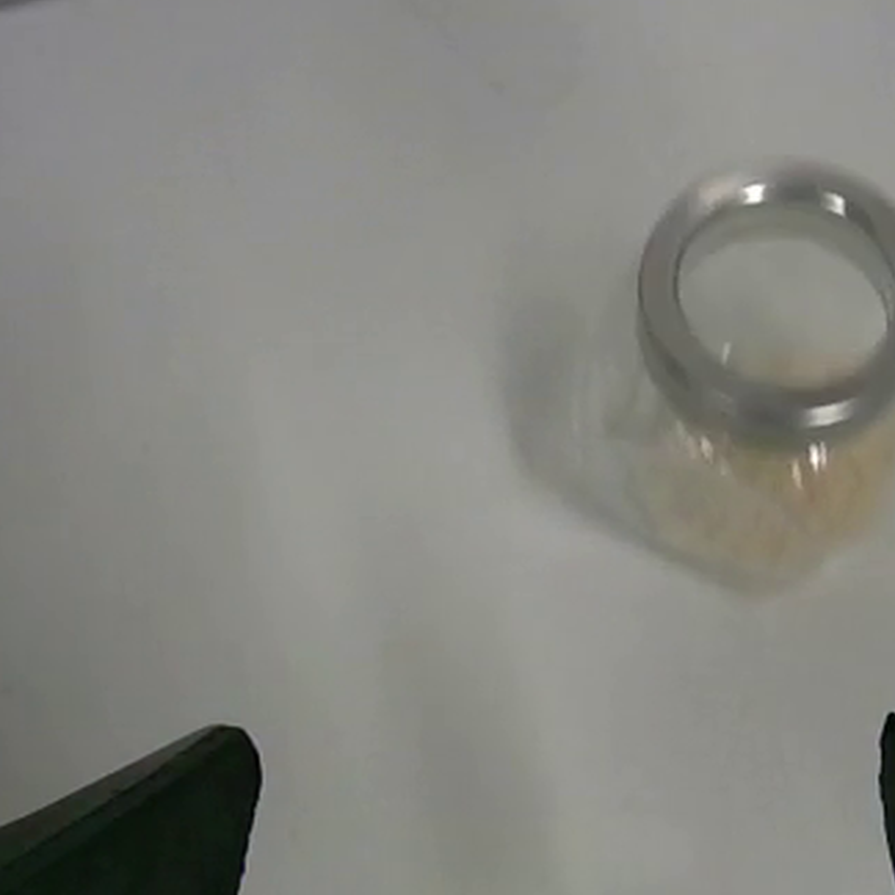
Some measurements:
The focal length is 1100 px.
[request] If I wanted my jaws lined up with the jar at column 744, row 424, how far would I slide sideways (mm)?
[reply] 37 millimetres right, roughly.
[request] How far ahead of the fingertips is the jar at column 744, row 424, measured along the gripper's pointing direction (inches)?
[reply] Still 4.1 inches.
